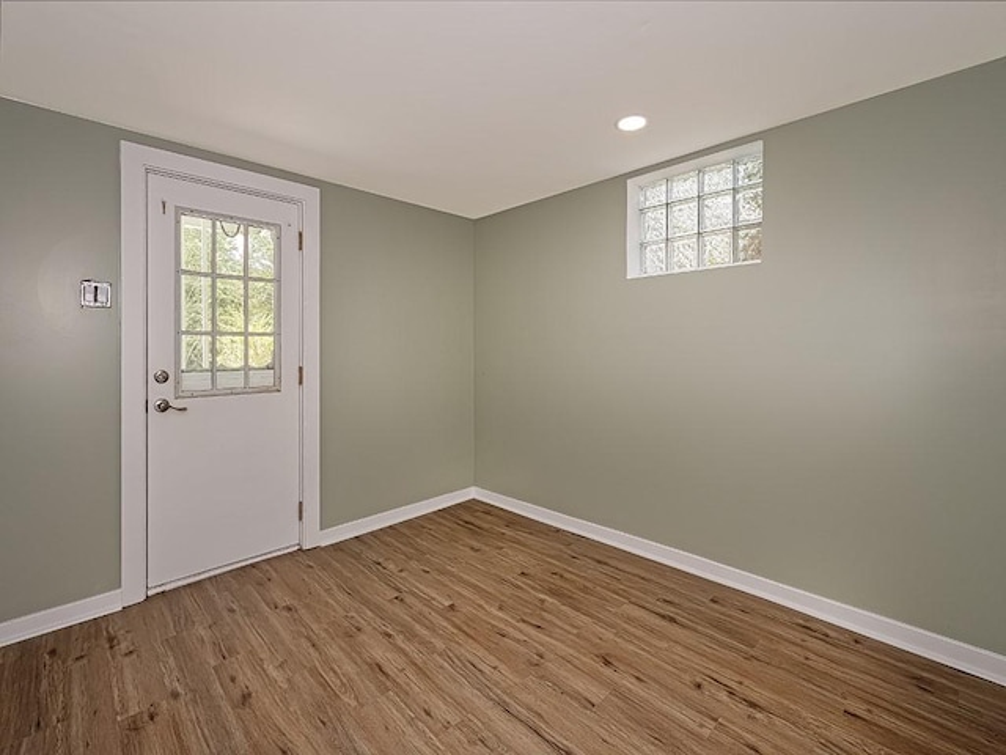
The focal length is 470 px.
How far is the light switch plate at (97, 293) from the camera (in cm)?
232.2
